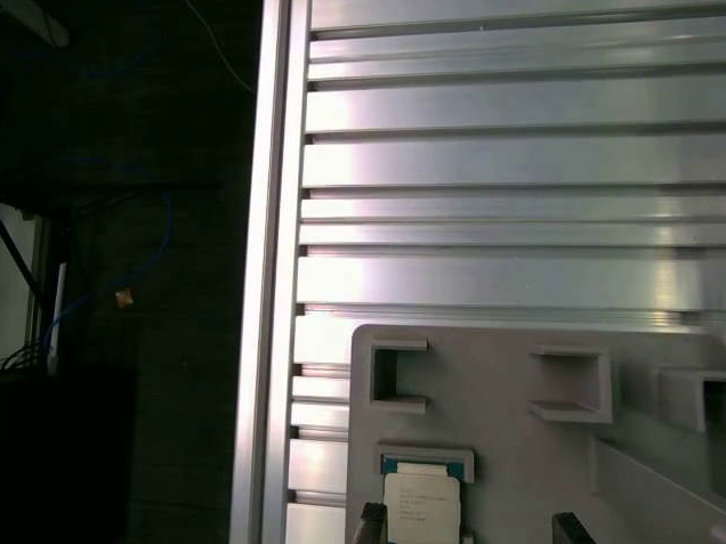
Question: Determine whether the surface at (x=462, y=230) is positioned farther from the camera than the surface at (x=85, y=284).
A: Yes
B: No
Answer: B

Question: Determine whether the surface at (x=642, y=318) is positioned farther from the camera than the surface at (x=88, y=91).
A: Yes
B: No
Answer: B

Question: Determine whether the surface at (x=212, y=248) is positioned farther from the camera than the surface at (x=470, y=437).
A: Yes
B: No
Answer: A

Question: Range to the surface at (x=99, y=59)?
A: 2.4 meters
B: 1.3 meters
Answer: B

Question: Distance of the surface at (x=642, y=318) relative to the surface at (x=88, y=91)?
A: 0.4 meters
B: 3.0 meters
C: 1.5 meters
D: 0.8 meters
Answer: C

